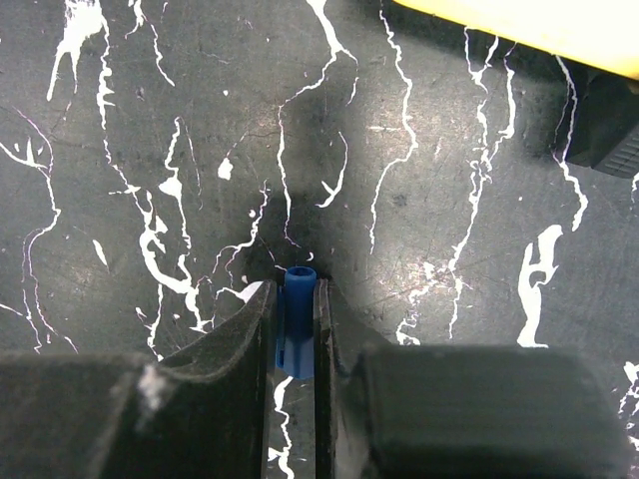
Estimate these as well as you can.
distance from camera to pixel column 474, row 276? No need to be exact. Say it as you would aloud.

Fifteen centimetres

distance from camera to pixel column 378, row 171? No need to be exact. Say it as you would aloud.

Fourteen centimetres

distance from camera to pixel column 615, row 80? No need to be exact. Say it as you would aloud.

Eleven centimetres

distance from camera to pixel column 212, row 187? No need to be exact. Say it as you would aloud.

Fourteen centimetres

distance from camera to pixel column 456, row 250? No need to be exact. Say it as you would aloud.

Fifteen centimetres

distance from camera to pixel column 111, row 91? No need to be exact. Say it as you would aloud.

Thirteen centimetres

